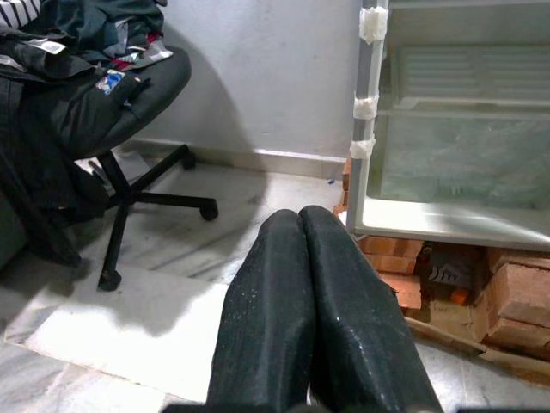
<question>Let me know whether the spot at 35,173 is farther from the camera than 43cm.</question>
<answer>Yes</answer>
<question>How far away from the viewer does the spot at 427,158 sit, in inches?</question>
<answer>The spot at 427,158 sits about 27.3in away.</answer>
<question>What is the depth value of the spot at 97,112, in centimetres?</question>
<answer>Estimated at 69.7cm.</answer>
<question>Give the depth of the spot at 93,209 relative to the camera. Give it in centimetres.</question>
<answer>I'd say 76.8cm.</answer>
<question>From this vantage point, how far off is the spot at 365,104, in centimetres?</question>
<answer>54.6cm, roughly.</answer>
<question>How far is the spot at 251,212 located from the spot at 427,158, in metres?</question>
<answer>0.597m or so.</answer>
